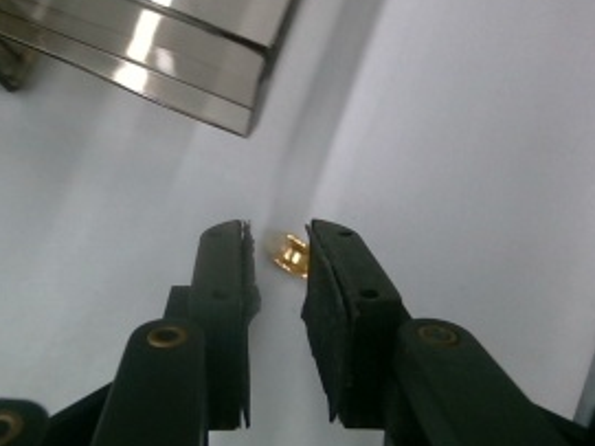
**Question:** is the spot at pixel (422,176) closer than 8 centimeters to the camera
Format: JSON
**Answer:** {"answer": false}

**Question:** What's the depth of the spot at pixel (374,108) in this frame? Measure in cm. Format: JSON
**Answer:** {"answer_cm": 14.7}

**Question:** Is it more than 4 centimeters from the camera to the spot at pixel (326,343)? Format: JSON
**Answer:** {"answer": true}

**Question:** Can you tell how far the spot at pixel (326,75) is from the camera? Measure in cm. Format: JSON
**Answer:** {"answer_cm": 14.7}

